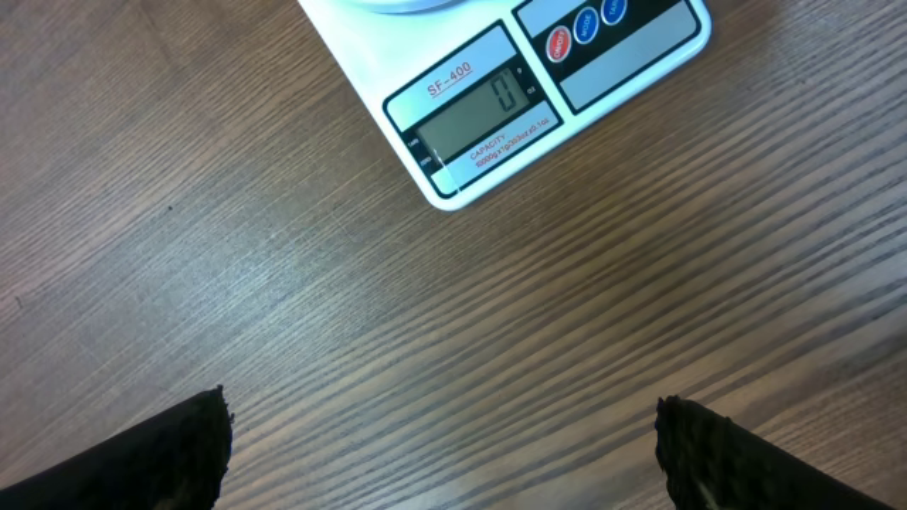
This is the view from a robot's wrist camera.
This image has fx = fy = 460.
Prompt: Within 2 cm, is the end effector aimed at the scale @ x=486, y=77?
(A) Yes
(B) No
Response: (B)

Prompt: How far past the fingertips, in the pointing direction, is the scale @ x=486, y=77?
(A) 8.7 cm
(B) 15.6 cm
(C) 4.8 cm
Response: (B)

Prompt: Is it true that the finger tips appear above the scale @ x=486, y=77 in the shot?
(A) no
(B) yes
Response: (A)

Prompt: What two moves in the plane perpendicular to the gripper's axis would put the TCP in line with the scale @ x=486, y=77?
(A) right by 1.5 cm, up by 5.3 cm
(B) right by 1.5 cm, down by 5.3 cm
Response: (A)

